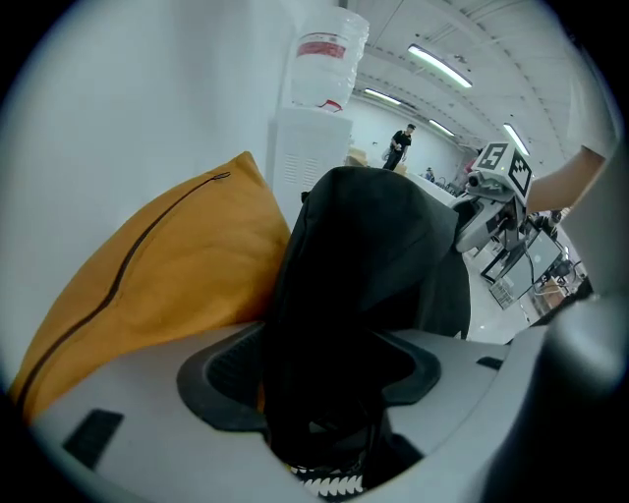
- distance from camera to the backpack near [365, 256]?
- roughly 7.8 cm
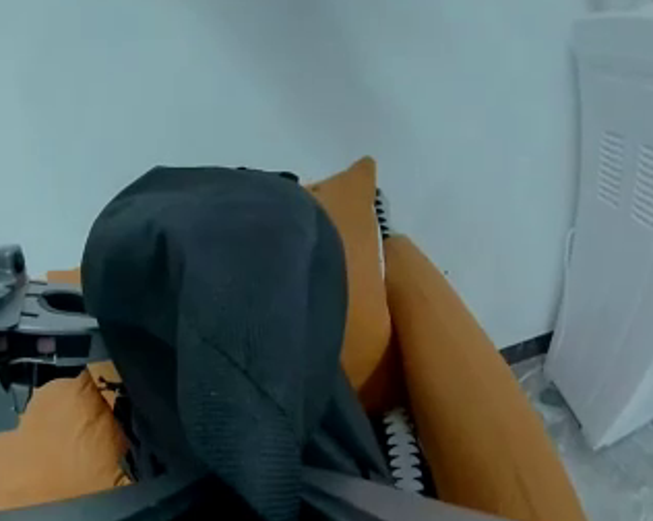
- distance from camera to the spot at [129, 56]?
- roughly 40.5 cm
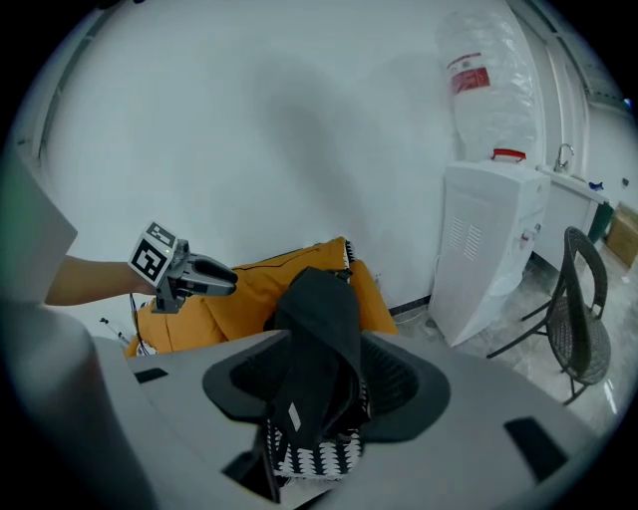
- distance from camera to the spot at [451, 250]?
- roughly 51.6 cm
